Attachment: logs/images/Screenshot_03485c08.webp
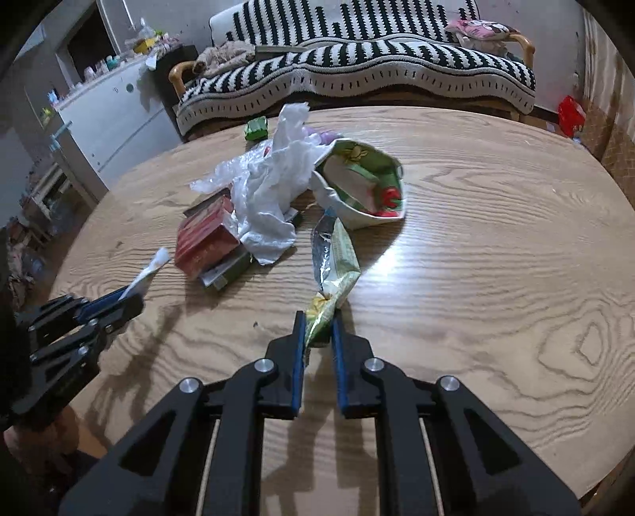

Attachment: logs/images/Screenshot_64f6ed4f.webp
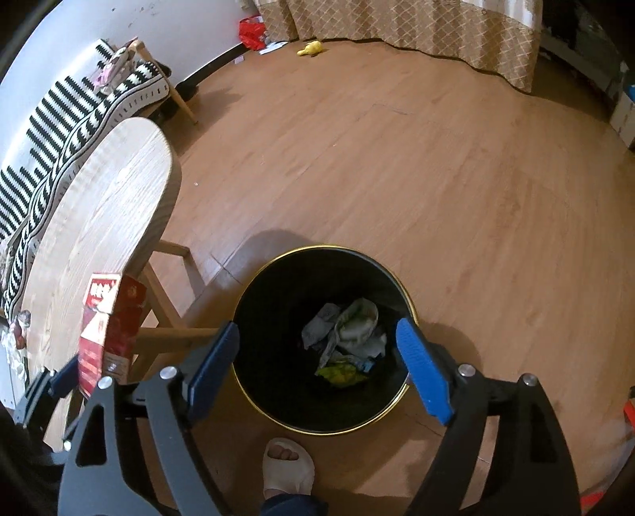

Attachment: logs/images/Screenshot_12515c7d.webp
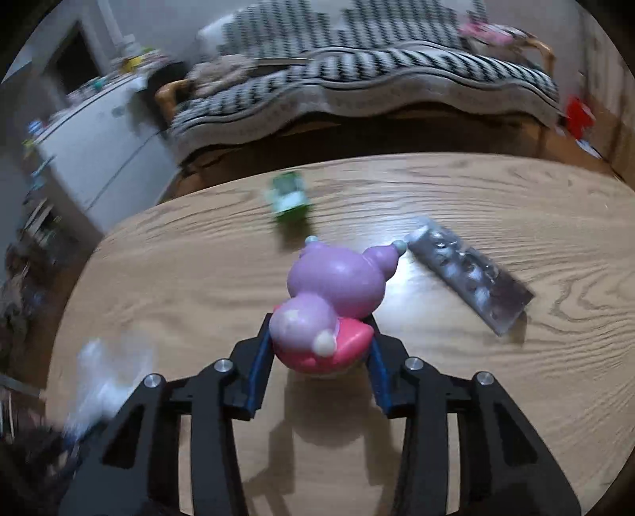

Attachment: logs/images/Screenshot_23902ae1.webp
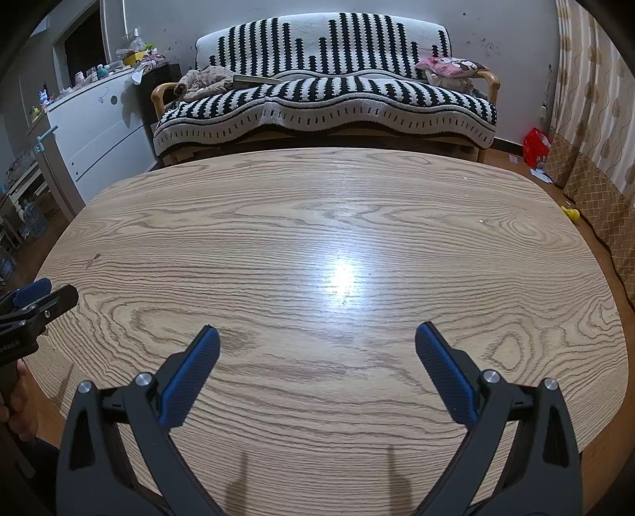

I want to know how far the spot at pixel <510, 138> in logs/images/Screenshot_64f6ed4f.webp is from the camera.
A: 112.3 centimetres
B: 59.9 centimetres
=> B
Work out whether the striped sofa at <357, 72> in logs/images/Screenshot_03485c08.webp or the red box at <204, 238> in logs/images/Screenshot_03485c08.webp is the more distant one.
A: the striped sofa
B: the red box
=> A
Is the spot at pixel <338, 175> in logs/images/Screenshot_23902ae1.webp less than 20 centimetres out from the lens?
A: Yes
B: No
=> B
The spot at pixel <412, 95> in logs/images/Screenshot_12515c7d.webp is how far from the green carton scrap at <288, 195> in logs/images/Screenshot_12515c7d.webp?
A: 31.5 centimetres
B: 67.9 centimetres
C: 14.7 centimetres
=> B
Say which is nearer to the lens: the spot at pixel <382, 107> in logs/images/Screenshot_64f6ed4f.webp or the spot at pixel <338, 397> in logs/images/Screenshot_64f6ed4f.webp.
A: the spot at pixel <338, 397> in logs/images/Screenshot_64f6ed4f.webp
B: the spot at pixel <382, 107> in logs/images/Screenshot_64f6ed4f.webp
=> A
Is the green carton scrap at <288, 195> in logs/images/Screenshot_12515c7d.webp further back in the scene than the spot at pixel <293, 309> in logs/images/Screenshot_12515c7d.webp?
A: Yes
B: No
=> A
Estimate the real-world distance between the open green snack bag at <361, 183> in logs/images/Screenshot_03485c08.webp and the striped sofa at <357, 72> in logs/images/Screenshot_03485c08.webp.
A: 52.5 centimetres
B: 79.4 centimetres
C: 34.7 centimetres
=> B
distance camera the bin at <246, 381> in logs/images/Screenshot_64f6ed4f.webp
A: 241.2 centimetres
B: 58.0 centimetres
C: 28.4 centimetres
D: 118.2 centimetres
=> C
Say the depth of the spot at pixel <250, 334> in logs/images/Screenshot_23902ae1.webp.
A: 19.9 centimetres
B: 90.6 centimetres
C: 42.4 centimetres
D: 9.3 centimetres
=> A
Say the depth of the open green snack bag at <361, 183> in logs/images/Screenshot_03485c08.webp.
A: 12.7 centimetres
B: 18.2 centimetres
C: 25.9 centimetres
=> B
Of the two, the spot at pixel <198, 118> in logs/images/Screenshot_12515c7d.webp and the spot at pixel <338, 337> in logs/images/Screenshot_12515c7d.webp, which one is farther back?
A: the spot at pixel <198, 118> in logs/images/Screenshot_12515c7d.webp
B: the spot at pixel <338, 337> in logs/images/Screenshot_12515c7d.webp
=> A
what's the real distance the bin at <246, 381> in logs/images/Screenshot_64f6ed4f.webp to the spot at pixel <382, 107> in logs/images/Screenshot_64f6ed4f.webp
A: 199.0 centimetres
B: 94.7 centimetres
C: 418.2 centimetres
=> B
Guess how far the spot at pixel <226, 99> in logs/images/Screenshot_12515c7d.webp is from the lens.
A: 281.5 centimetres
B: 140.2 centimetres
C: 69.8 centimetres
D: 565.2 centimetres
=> C
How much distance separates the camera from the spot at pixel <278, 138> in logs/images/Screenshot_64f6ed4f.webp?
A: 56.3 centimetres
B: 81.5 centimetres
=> B
